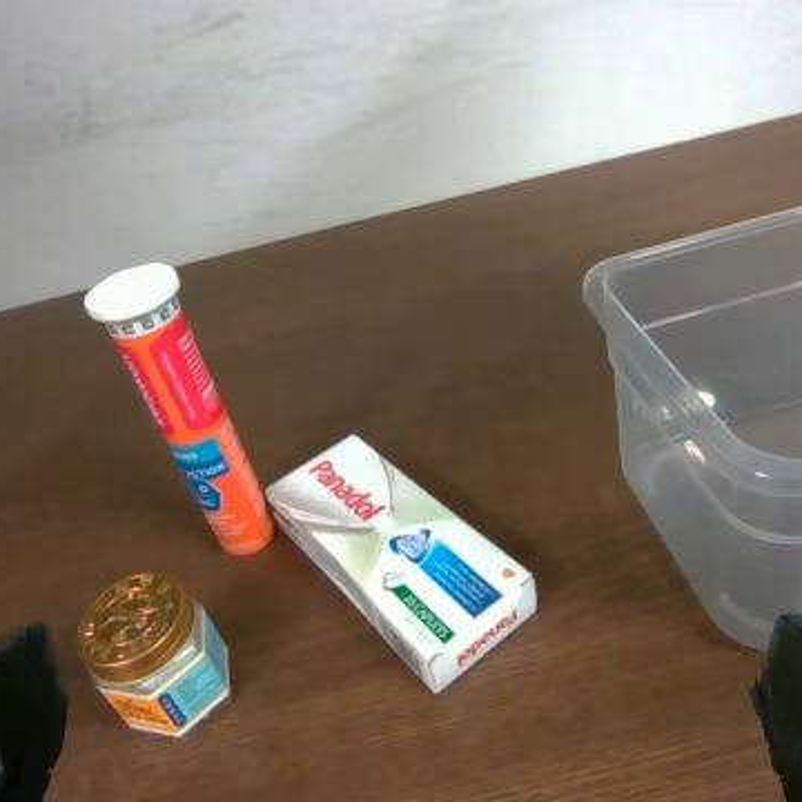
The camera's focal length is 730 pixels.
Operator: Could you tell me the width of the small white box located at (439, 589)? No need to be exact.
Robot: approximately 5 centimeters
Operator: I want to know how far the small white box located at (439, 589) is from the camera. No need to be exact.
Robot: approximately 27 centimeters
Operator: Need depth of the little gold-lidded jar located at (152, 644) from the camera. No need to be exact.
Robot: approximately 24 centimeters
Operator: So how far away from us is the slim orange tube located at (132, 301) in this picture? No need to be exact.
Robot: approximately 25 centimeters
